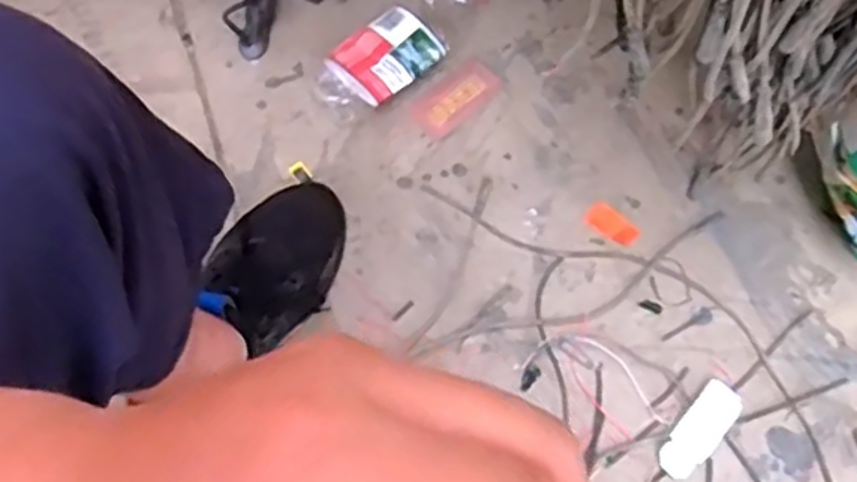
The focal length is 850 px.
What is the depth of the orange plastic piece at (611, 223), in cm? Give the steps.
Edges: (589, 208), (634, 242)
True span ≈ 5.3 cm
Span in the image = √((634 - 589)² + (242 - 208)²) = 56 px
Depth = focal length × true span / span in the image = 850 × 5.3 / 56 = 80.4 cm
